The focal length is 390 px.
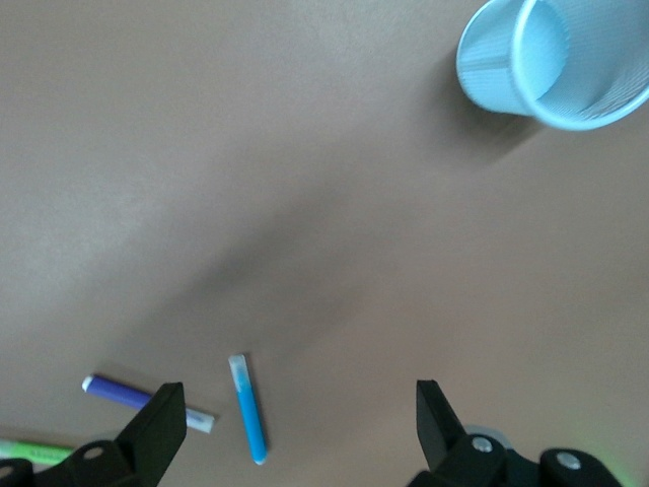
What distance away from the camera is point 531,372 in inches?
15.54

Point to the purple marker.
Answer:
[142,398]

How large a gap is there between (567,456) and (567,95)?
25.5cm

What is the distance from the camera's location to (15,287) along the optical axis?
357mm

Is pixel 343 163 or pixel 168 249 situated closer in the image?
pixel 343 163

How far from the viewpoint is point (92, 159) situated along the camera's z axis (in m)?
0.316

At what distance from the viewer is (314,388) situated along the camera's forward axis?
39.9 centimetres

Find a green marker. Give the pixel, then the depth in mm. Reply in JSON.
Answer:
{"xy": [30, 449], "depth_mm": 418}

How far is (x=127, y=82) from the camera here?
29.5cm

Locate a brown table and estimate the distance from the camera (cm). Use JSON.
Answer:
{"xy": [304, 183], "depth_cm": 32.4}

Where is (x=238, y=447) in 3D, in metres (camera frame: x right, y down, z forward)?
(-0.097, 0.223, 0.428)

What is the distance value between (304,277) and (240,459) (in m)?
0.237

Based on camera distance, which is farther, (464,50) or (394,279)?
(394,279)

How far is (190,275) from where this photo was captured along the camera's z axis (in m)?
0.353

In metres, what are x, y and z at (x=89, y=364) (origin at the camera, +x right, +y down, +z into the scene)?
(-0.236, 0.119, 0.388)

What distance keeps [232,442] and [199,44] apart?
15.35 inches

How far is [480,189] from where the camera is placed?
0.326 metres

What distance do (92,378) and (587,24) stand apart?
0.508m

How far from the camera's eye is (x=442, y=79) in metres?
0.295

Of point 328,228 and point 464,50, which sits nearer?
point 464,50
